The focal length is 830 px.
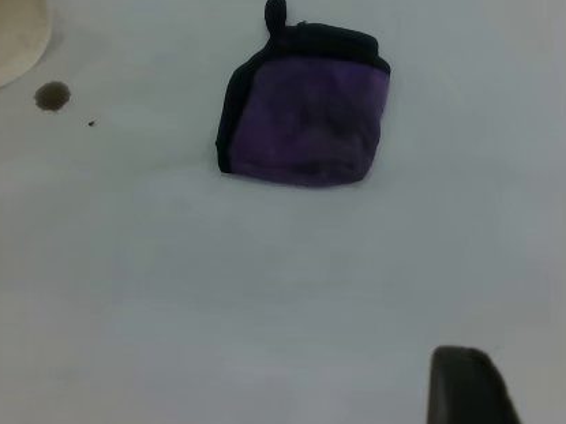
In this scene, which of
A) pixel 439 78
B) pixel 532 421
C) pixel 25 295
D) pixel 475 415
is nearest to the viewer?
pixel 475 415

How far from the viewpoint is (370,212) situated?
52.9 cm

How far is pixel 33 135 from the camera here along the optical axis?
0.57 meters

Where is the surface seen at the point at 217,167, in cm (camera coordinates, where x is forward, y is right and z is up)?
(55.0, -4.4, 3.0)

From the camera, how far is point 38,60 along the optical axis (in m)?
0.60

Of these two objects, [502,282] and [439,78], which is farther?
[439,78]

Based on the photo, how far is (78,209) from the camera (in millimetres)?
539

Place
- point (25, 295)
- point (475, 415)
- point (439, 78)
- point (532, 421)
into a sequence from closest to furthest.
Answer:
1. point (475, 415)
2. point (532, 421)
3. point (25, 295)
4. point (439, 78)

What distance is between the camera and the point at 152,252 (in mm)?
521

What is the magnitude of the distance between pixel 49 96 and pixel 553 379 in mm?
378

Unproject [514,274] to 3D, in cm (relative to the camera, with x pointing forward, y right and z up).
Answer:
(50.5, 13.8, -3.7)

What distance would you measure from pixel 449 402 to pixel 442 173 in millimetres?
444

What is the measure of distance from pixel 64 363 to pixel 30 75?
22.3cm

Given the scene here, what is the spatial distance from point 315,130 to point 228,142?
5.8 cm

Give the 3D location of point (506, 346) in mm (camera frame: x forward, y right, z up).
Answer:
(484, 127, -77)

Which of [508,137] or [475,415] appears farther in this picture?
[508,137]

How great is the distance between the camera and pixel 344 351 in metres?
0.49

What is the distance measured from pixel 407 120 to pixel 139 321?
0.22 meters

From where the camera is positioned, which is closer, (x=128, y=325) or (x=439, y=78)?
(x=128, y=325)

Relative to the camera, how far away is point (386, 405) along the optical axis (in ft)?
1.54

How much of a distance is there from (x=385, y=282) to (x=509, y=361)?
0.08m

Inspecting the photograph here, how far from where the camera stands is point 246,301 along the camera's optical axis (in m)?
0.50

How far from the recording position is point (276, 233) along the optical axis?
0.52 meters
